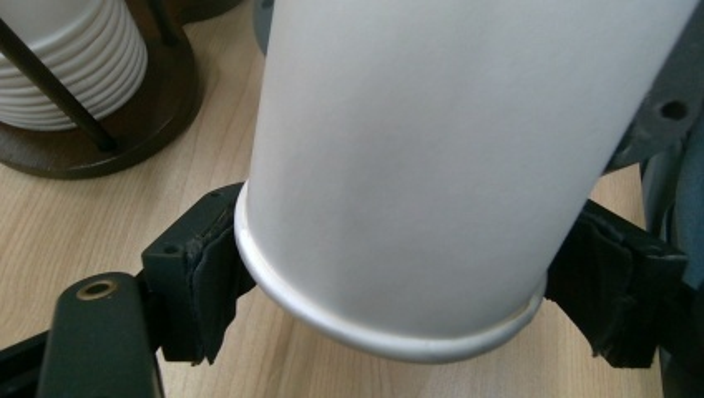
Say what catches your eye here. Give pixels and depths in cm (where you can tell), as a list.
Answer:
- white cup (432,150): 5.3 cm
- dark wire holder (141,125)

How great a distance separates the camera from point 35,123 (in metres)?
0.153

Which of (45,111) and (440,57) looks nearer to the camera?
(440,57)

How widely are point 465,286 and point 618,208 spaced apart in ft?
0.634

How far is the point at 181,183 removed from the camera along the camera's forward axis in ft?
0.570

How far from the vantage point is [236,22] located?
211 mm

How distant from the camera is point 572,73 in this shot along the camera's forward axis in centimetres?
4.8

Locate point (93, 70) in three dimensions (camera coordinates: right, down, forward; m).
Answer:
(-0.105, -0.052, 0.145)

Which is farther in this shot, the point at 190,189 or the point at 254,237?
the point at 190,189

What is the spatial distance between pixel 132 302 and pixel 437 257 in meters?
0.052

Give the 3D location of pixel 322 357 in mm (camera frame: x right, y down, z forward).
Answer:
(-13, 69, 156)

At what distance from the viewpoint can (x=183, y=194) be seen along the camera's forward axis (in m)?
0.172

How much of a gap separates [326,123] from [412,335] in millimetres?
43

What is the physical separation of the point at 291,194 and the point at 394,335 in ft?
0.109

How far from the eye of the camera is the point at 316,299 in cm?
7.0

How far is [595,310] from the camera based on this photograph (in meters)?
0.077

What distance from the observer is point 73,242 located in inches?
6.20
